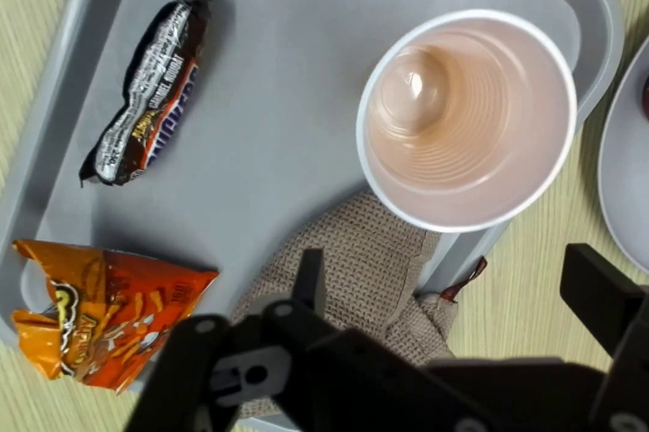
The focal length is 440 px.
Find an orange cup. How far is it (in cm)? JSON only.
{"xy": [465, 122], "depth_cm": 27.0}
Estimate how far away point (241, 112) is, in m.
0.286
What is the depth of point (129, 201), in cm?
30.1
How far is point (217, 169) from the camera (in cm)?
29.9
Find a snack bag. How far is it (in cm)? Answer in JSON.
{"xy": [131, 316], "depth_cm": 27.6}
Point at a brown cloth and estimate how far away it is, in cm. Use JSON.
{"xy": [368, 261], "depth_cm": 30.4}
